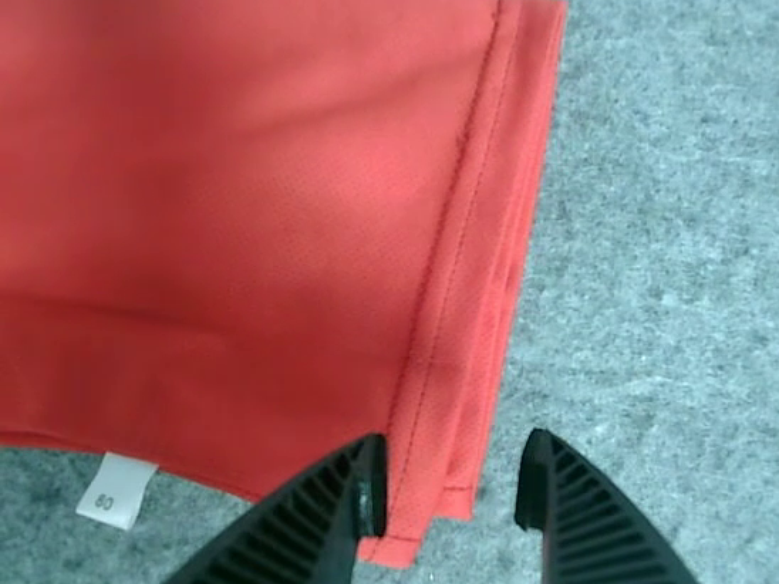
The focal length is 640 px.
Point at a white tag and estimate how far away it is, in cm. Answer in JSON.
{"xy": [111, 500], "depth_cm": 16.0}
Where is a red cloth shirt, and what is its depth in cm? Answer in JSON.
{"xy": [266, 192], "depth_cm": 16.9}
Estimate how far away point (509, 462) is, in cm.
18.0
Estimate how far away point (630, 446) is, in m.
0.18
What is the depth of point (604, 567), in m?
0.09
